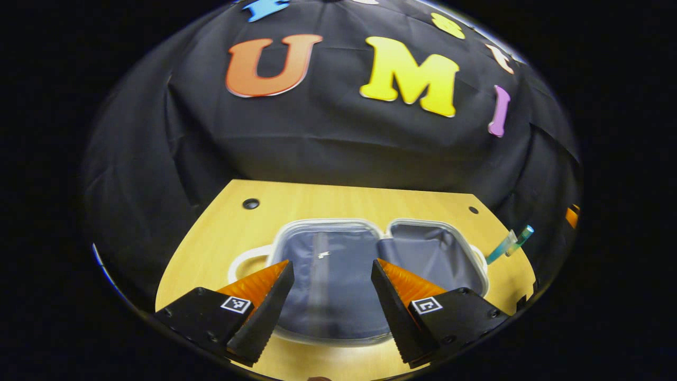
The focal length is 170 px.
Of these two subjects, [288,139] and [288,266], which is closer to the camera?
[288,266]

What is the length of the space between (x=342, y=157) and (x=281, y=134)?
0.646ft

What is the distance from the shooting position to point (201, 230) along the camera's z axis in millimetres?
310

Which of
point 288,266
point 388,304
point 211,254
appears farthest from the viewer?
point 211,254

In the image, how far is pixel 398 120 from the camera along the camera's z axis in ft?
1.420

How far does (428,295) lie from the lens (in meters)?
0.074

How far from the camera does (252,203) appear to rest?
42.7cm

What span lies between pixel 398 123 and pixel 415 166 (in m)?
0.185

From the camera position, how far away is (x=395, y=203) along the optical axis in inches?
19.85

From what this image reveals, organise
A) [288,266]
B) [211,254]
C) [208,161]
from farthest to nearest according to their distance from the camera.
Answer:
[208,161] > [211,254] > [288,266]

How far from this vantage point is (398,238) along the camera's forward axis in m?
0.346

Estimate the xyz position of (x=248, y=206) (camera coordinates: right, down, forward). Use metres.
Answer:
(-0.249, 0.044, 0.417)

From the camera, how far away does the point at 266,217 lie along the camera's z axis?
0.392m

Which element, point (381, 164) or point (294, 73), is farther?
point (381, 164)

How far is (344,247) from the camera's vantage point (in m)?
0.301

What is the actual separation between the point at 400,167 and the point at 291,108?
0.399 metres

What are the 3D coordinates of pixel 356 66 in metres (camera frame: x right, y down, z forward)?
(0.049, -0.387, 0.332)

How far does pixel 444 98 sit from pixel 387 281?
23.46 inches

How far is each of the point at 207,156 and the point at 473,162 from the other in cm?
102.4

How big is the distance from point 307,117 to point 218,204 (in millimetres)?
384

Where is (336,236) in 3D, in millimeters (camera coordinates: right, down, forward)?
(-3, 99, 322)

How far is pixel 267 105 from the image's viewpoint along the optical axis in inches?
14.82

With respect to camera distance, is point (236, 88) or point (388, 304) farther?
point (236, 88)
